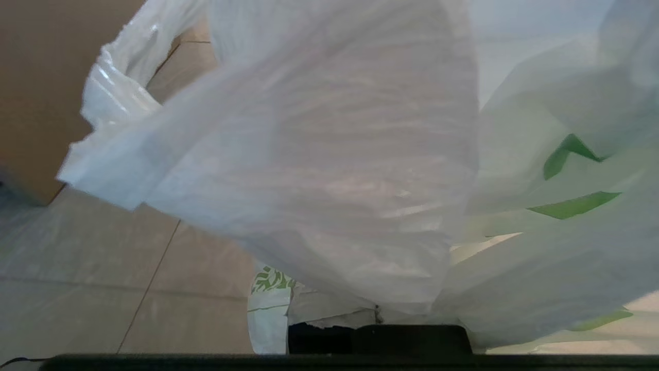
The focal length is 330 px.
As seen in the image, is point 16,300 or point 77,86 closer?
point 16,300

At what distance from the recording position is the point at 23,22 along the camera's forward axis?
0.843 metres

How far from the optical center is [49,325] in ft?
2.344

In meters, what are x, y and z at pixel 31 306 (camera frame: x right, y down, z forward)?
(-0.678, 0.273, 0.743)

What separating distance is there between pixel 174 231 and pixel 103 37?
0.735 meters

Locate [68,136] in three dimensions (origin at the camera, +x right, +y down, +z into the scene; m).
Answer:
(-0.785, -0.146, 0.981)

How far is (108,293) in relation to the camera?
760 mm

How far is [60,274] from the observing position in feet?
2.606

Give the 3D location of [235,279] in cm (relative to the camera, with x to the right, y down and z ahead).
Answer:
(-22.9, 22.1, 78.2)

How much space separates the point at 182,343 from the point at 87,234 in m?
0.433

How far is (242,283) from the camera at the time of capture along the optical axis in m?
0.774

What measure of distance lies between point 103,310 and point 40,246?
294mm

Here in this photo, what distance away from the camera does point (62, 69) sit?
0.951 metres

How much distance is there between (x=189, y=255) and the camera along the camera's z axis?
827 millimetres

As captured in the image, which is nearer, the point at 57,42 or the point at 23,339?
the point at 23,339

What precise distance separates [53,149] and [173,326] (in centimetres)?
64.4

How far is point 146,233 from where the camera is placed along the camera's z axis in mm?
872

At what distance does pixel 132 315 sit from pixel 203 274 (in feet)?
0.546

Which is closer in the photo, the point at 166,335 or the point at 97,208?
the point at 166,335

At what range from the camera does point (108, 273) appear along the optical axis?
0.795m

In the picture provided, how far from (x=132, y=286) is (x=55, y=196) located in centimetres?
43.3
